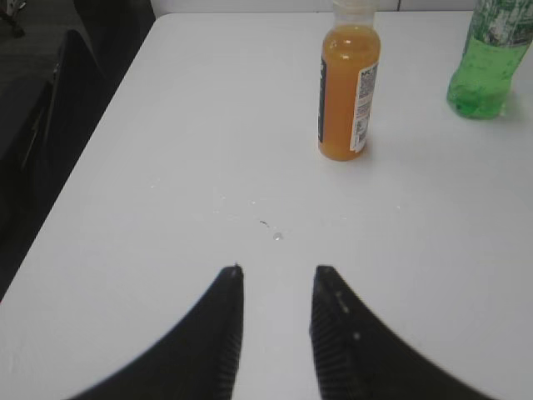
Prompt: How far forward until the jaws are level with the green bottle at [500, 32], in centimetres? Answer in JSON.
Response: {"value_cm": 31.5}

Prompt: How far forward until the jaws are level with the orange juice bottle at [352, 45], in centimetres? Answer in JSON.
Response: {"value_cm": 26.1}

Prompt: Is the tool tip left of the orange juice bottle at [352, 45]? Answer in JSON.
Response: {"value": true}

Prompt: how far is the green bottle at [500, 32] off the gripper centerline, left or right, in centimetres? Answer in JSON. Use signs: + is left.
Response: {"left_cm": -21.5}

